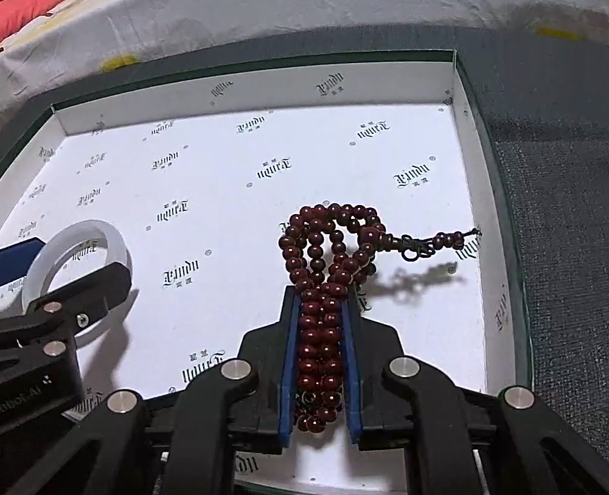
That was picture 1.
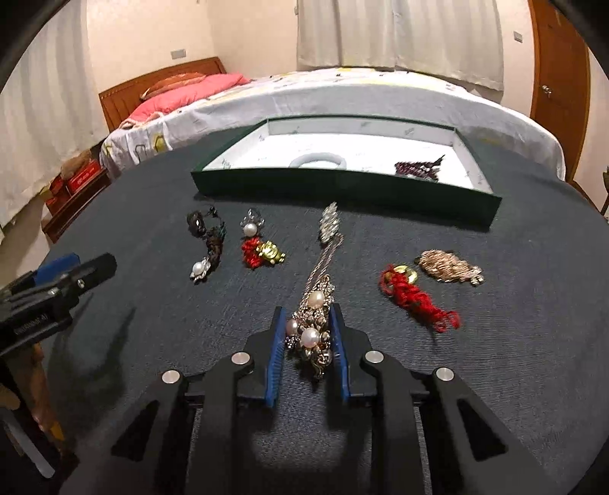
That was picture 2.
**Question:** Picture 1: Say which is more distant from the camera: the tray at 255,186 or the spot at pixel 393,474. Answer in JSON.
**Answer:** {"value": "tray at 255,186"}

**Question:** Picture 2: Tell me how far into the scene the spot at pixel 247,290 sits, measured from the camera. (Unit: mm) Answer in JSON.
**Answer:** {"value_mm": 158}

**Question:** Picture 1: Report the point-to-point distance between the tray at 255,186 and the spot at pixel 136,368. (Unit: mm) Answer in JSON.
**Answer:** {"value_mm": 107}

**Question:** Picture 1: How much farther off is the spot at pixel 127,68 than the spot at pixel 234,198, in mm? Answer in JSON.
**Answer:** {"value_mm": 234}

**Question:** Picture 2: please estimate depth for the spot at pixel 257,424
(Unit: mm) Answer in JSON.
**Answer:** {"value_mm": 97}

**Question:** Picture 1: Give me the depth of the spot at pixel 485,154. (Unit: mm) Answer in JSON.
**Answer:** {"value_mm": 138}

